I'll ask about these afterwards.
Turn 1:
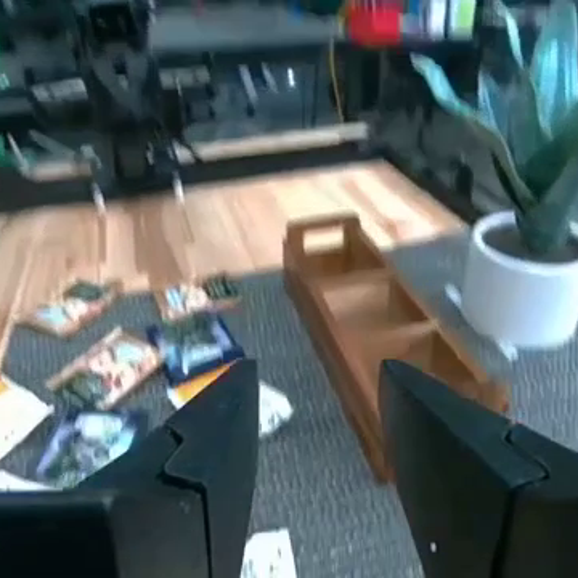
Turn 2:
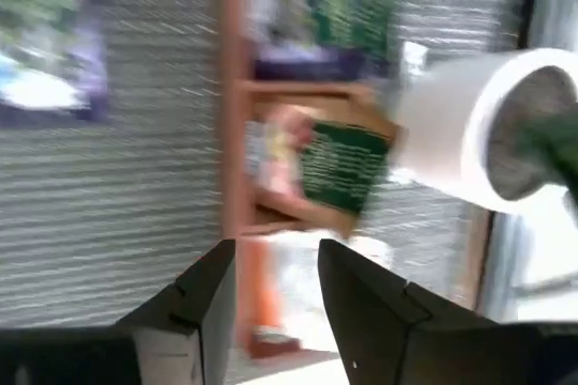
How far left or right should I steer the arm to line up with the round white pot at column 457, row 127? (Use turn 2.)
Right 108 mm
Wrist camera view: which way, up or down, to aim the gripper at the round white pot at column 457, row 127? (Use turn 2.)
Up
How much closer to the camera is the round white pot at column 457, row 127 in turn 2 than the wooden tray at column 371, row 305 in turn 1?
244 mm
